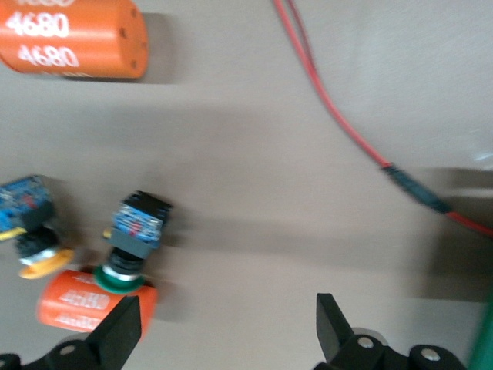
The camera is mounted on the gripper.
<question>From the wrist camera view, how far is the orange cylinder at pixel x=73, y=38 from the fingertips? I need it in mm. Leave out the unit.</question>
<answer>176</answer>
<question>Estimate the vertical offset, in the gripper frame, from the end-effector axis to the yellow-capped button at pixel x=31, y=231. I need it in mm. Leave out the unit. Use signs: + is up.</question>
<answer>21</answer>
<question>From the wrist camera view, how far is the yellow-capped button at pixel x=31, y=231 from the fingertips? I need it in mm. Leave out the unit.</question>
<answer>182</answer>
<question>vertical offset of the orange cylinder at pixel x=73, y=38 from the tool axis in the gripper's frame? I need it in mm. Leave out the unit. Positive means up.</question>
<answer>148</answer>
